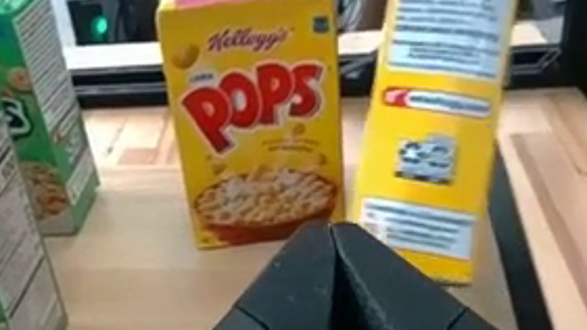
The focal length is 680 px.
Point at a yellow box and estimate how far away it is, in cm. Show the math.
Location: (249, 13)
Edges: (172, 113), (340, 91)
Span in pixels = sqrt((340 - 172)^2 + (113 - 91)^2) = 169 px
Physical span: about 6.7 cm
Distance from the camera = focal length * physical span / span in pixels = 680 * 6.7 / 169 = 27.0 cm
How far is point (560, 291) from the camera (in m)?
0.47
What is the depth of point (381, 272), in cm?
8.5
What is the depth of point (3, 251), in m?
0.21
